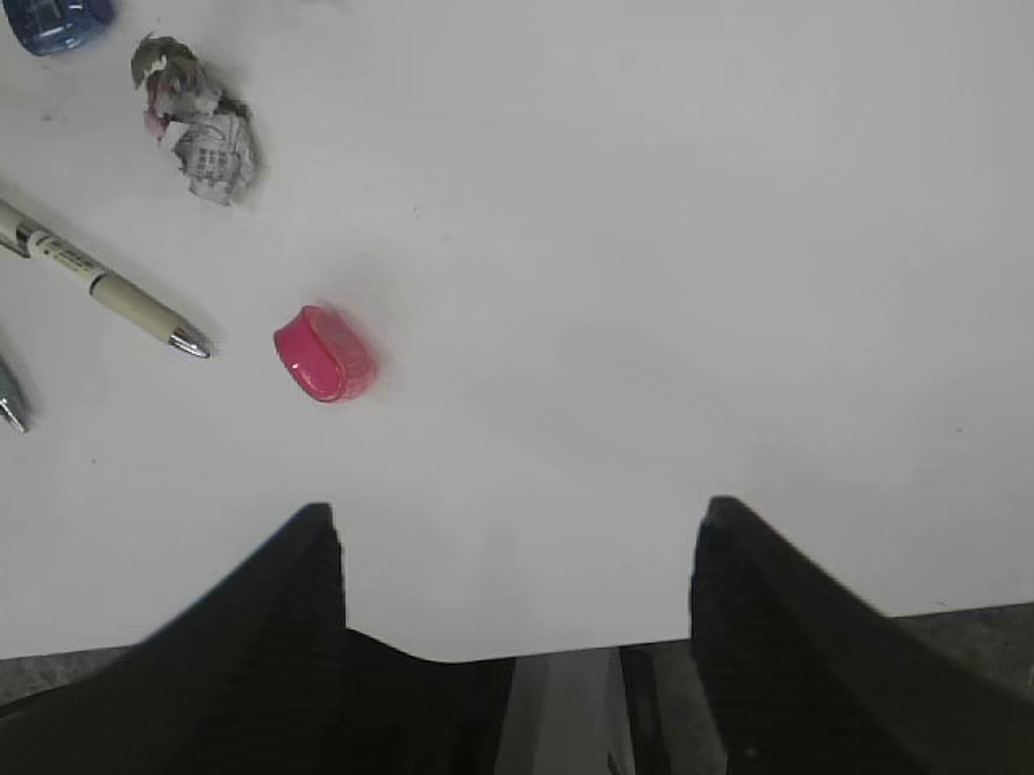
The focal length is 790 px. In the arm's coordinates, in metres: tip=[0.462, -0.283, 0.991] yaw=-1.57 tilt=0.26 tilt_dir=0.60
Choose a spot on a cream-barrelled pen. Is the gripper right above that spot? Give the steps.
Cream-barrelled pen: pixel (23, 234)
Spot straight below the gripper: (578, 316)
Offset right in the picture: about -0.233 m
Offset up in the picture: about 0.030 m
Picture right, in the arm's axes = (cos(yaw), sin(yaw)) = (cos(-1.57), sin(-1.57)) = (0.001, -1.000)
Picture up, in the arm's axes = (-sin(yaw), cos(yaw)) = (1.000, 0.001)
Move = offset right * picture right + offset up * picture up = -0.233 * (0.001, -1.000) + 0.030 * (1.000, 0.001) = (0.030, 0.233) m
New position = tip + move = (0.462, -0.283) + (0.030, 0.233) = (0.492, -0.050) m
Length of the move = sqrt(0.030^2 + 0.233^2) = 0.235 m
Lined up (within 0.02 m)? 0.235 >= 0.02, so no
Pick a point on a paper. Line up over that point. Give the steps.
Paper: pixel (199, 125)
Spot straight below the gripper: (578, 316)
Offset right in the picture: about -0.151 m
Offset up in the picture: about 0.074 m
Picture right, in the arm's axes = (cos(yaw), sin(yaw)) = (cos(-1.57), sin(-1.57)) = (0.001, -1.000)
Picture up, in the arm's axes = (-sin(yaw), cos(yaw)) = (1.000, 0.001)
Move = offset right * picture right + offset up * picture up = -0.151 * (0.001, -1.000) + 0.074 * (1.000, 0.001) = (0.074, 0.151) m
New position = tip + move = (0.462, -0.283) + (0.074, 0.151) = (0.536, -0.132) m
Length of the move = sqrt(0.074^2 + 0.151^2) = 0.168 m
Lined up already (within 0.02 m)? 0.168 >= 0.02, so no
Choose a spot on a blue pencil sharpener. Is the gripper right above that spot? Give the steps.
Blue pencil sharpener: pixel (49, 25)
Spot straight below the gripper: (578, 316)
Offset right in the picture: about -0.211 m
Offset up in the picture: about 0.112 m
Picture right, in the arm's axes = (cos(yaw), sin(yaw)) = (cos(-1.57), sin(-1.57)) = (0.001, -1.000)
Picture up, in the arm's axes = (-sin(yaw), cos(yaw)) = (1.000, 0.001)
Move = offset right * picture right + offset up * picture up = -0.211 * (0.001, -1.000) + 0.112 * (1.000, 0.001) = (0.112, 0.211) m
New position = tip + move = (0.462, -0.283) + (0.112, 0.211) = (0.574, -0.072) m
Length of the move = sqrt(0.112^2 + 0.211^2) = 0.239 m
Lined up (within 0.02 m)? 0.239 >= 0.02, so no
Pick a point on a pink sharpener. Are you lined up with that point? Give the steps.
Pink sharpener: pixel (320, 351)
Spot straight below the gripper: (578, 316)
Offset right in the picture: about -0.095 m
Offset up in the picture: about -0.010 m
Picture right, in the arm's axes = (cos(yaw), sin(yaw)) = (cos(-1.57), sin(-1.57)) = (0.001, -1.000)
Picture up, in the arm's axes = (-sin(yaw), cos(yaw)) = (1.000, 0.001)
Move = offset right * picture right + offset up * picture up = -0.095 * (0.001, -1.000) + (-0.010) * (1.000, 0.001) = (-0.010, 0.095) m
New position = tip + move = (0.462, -0.283) + (-0.010, 0.095) = (0.452, -0.188) m
Length of the move = sqrt((-0.010)^2 + 0.095^2) = 0.096 m
Lined up (within 0.02 m)? 0.096 >= 0.02, so no
